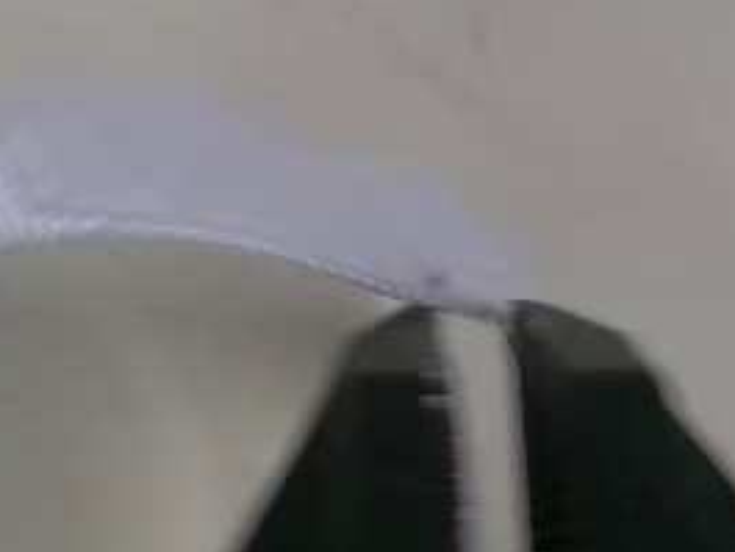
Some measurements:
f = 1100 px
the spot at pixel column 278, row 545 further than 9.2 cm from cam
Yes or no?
no
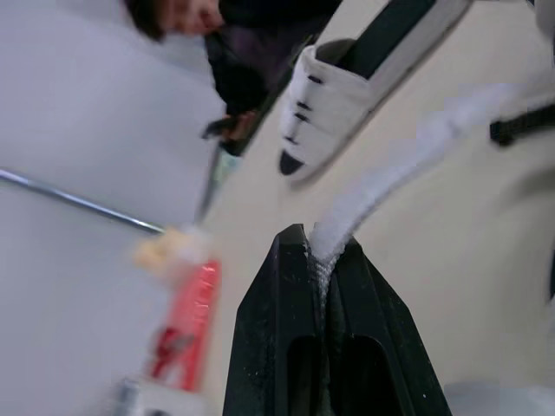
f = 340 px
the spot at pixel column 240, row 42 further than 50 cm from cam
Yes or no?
yes
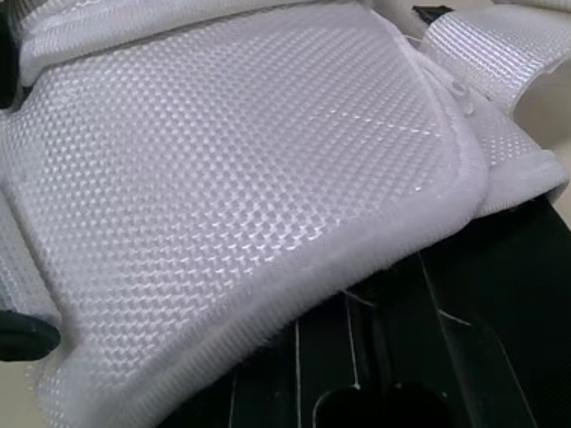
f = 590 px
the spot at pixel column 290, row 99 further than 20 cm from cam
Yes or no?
no
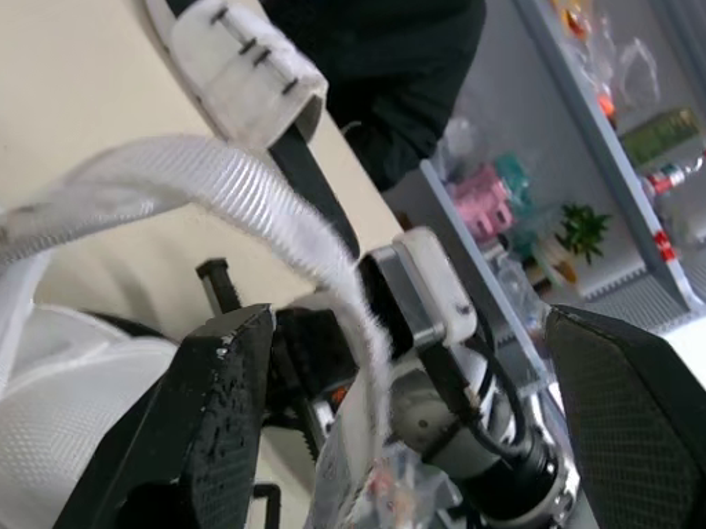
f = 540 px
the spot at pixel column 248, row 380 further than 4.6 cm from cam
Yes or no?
yes
